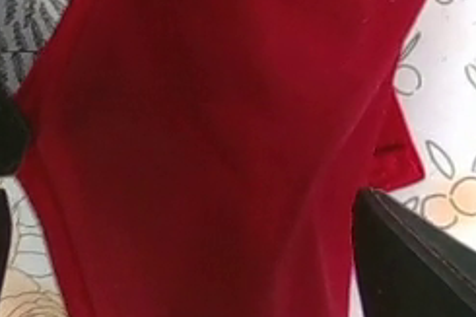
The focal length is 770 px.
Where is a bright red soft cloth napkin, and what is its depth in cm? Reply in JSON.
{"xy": [208, 102], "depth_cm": 17.5}
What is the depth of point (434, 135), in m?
0.173
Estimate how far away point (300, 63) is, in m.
0.165
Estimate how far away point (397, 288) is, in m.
0.119
